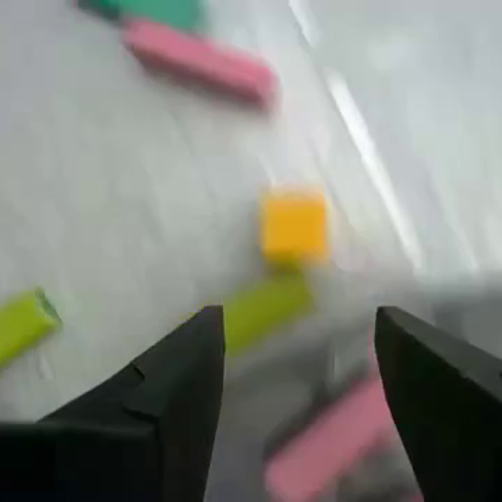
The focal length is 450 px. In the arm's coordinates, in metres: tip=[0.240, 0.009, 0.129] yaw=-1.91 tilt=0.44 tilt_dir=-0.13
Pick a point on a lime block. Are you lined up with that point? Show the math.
Lime block: pixel (264, 307)
Going straight down, the gripper lands at: (301, 305)
Gap right in the picture ≈ -0.019 m
Gap up in the picture ≈ -0.001 m
Picture right, in the arm's axes = (cos(yaw), sin(yaw)) = (cos(-1.91), sin(-1.91)) = (-0.333, -0.943)
Picture up, in the arm's axes = (-sin(yaw), cos(yaw)) = (0.943, -0.333)
Move = gap right · picture right + gap up · picture up = -0.019 · (-0.333, -0.943) + (-0.001) · (0.943, -0.333) = (0.005, 0.018) m
New position = tip + move = (0.240, 0.009) + (0.005, 0.018) = (0.245, 0.027) m
Distance to move = √(0.005² + 0.018²) = 0.019 m
Lined up (within 0.02 m)? 0.019 < 0.02, so yes
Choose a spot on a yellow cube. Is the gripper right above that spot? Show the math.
Yellow cube: pixel (296, 227)
Going straight down, the gripper lands at: (301, 305)
Gap right in the picture ≈ -0.003 m
Gap up in the picture ≈ 0.037 m
Picture right, in the arm's axes = (cos(yaw), sin(yaw)) = (cos(-1.91), sin(-1.91)) = (-0.333, -0.943)
Picture up, in the arm's axes = (-sin(yaw), cos(yaw)) = (0.943, -0.333)
Move = gap right · picture right + gap up · picture up = -0.003 · (-0.333, -0.943) + 0.037 · (0.943, -0.333) = (0.036, -0.009) m
New position = tip + move = (0.240, 0.009) + (0.036, -0.009) = (0.276, 0.000) m
Distance to move = √(0.036² + (-0.009)²) = 0.037 m
Lined up (within 0.02 m)? 0.037 ≥ 0.02, so no
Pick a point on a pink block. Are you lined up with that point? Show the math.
Pink block: pixel (333, 439)
Going straight down, the gripper lands at: (301, 305)
Gap right in the picture ≈ 0.016 m
Gap up in the picture ≈ -0.064 m
Picture right, in the arm's axes = (cos(yaw), sin(yaw)) = (cos(-1.91), sin(-1.91)) = (-0.333, -0.943)
Picture up, in the arm's axes = (-sin(yaw), cos(yaw)) = (0.943, -0.333)
Move = gap right · picture right + gap up · picture up = 0.016 · (-0.333, -0.943) + (-0.064) · (0.943, -0.333) = (-0.066, 0.006) m
New position = tip + move = (0.240, 0.009) + (-0.066, 0.006) = (0.174, 0.015) m
Distance to move = √((-0.066)² + 0.006²) = 0.066 m
Lined up (within 0.02 m)? 0.066 ≥ 0.02, so no
